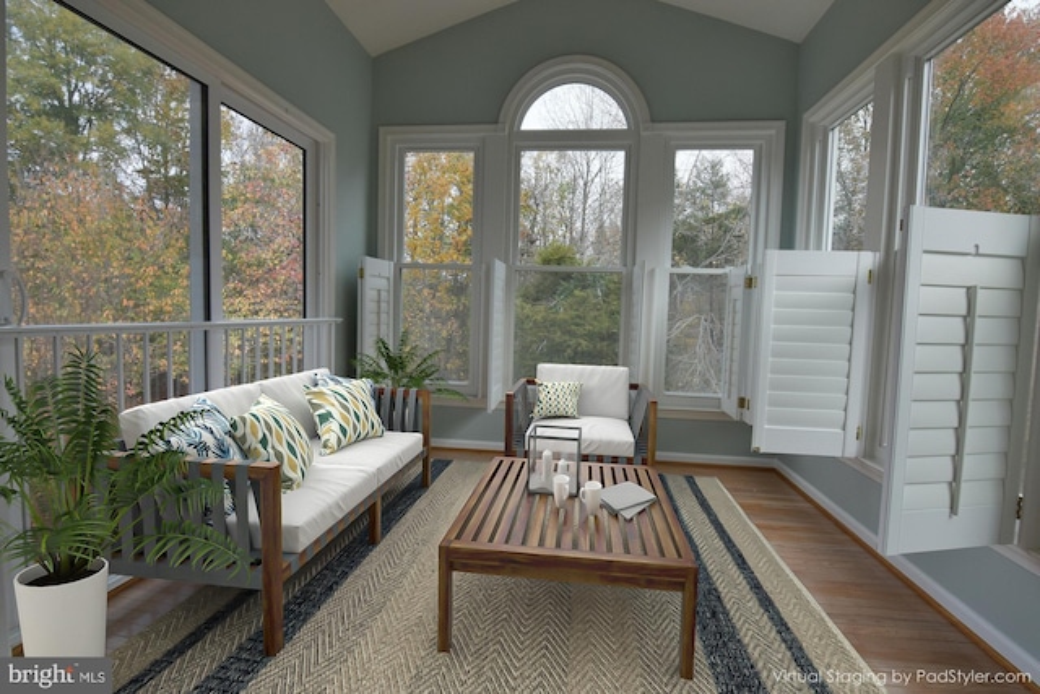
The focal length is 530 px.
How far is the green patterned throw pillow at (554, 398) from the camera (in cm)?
372.1
